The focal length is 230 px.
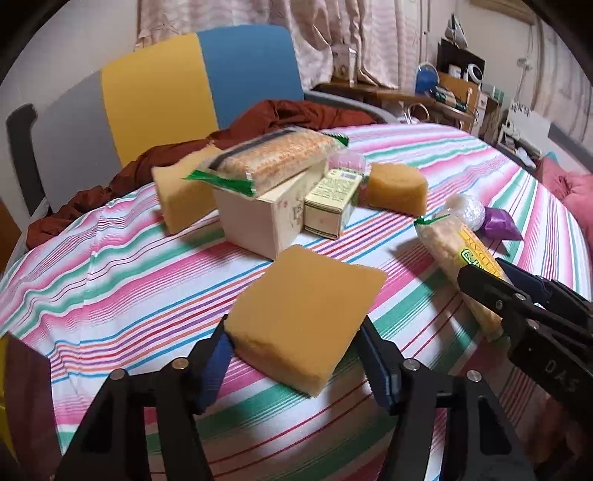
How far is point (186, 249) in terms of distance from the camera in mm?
175

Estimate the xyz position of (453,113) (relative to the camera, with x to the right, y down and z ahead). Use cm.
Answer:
(109.8, -100.7, 104.7)

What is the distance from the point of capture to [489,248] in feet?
0.548

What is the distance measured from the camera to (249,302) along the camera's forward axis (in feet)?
0.339

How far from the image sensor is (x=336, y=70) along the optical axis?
86.1cm

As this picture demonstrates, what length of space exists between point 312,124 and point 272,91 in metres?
0.378

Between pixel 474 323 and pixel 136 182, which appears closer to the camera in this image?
pixel 474 323

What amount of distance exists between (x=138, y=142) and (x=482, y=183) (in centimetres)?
93.5

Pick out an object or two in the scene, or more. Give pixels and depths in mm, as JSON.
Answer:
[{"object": "white box", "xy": [259, 218], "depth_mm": 140}, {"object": "flat yellow sponge", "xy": [304, 310], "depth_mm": 100}, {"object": "small green box", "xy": [333, 199], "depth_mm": 165}]

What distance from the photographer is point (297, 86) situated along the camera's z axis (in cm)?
73.8

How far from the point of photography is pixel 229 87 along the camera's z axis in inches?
24.44

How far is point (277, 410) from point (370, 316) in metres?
0.078

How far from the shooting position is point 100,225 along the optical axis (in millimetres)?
208

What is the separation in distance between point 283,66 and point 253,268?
3.022 ft

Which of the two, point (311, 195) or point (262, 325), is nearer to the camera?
point (262, 325)

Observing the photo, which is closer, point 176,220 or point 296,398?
point 296,398

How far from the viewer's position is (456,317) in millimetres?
125

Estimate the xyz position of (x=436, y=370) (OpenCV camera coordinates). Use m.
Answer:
(0.083, 0.065, 0.103)
